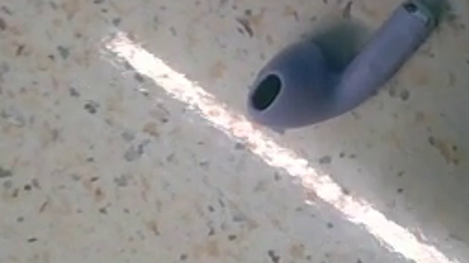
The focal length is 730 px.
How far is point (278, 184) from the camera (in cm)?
13.3
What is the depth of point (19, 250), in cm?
16.1
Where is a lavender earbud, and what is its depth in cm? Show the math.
Location: (297, 91)
Endpoints: (249, 105), (427, 36)
Size in the image = √((427 − 249)² + (105 − 36)²) = 191 px
Actual size ≈ 3.0 cm
Depth = focal length × actual size ÷ size in the image = 730 × 3.0 ÷ 191 = 11.5 cm
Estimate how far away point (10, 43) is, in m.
0.151
